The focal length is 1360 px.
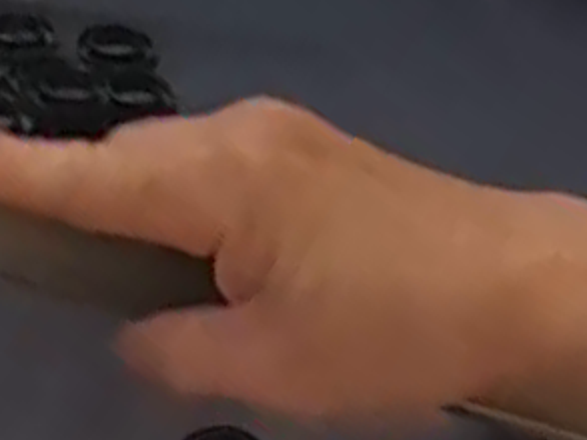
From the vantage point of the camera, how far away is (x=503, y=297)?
11.70 inches

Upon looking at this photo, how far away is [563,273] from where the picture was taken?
29.9cm

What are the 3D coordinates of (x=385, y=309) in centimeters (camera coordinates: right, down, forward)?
(2.0, 1.9, 30.0)

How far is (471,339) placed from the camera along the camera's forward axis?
0.986 ft

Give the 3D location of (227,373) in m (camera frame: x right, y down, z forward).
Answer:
(-0.015, 0.035, 0.313)

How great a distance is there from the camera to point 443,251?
29.9 cm

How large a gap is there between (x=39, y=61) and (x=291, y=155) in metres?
0.292

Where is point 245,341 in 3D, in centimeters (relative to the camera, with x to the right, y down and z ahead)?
(-1.1, 2.8, 31.0)

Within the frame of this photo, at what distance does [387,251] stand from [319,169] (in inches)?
0.94

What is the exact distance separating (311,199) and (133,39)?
313 mm

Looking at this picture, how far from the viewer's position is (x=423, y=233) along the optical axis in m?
0.301

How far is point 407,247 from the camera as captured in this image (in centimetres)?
29.8

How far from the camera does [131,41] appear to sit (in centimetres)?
59.3

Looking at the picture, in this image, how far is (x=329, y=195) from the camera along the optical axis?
301 mm

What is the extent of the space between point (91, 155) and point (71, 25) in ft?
1.001

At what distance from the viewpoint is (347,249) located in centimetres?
29.8

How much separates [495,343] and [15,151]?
0.116 metres

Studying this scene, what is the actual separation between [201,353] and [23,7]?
1.066 feet
